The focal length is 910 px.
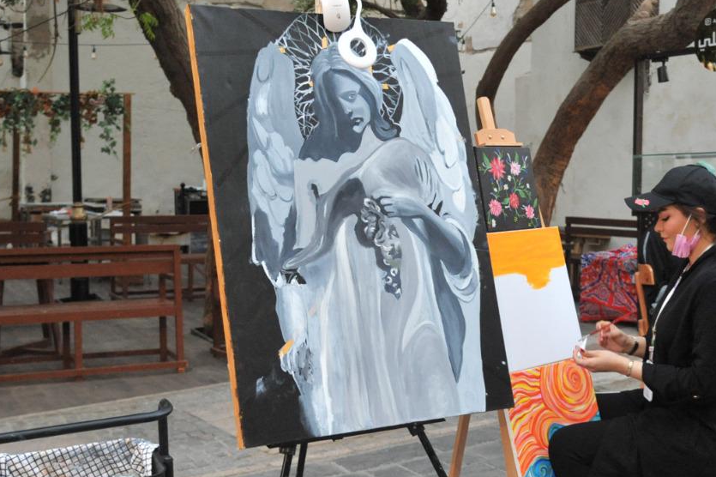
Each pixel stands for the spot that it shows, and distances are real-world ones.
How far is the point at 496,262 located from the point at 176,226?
8690mm

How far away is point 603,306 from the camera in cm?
956

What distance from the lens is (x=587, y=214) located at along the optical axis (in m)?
12.8

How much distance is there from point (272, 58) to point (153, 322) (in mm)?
7807

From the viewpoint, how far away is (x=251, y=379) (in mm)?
2568

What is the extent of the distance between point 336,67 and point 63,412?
4206 millimetres

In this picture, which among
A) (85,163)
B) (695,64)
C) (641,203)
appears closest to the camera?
(641,203)

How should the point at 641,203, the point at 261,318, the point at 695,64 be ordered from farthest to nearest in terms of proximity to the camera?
1. the point at 695,64
2. the point at 641,203
3. the point at 261,318

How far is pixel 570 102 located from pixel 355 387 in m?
5.20

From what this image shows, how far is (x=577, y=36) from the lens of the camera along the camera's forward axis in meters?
12.5

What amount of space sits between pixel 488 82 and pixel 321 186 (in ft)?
21.6

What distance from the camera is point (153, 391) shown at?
680 cm

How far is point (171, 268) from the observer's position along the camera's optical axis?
7.47 m

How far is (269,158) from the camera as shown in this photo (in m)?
2.68

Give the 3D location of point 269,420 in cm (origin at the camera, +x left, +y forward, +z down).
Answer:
(25, 258, 52)

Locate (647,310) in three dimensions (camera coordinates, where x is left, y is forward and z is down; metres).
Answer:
(-1.81, 5.58, 0.45)

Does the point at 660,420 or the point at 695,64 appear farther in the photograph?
the point at 695,64

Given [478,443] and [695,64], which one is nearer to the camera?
[478,443]

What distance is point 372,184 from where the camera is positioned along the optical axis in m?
2.83

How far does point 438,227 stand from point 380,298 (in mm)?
316

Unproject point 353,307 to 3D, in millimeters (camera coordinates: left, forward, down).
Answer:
(12, 2766, 210)

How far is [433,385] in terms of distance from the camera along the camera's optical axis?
2845mm

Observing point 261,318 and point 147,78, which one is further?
point 147,78
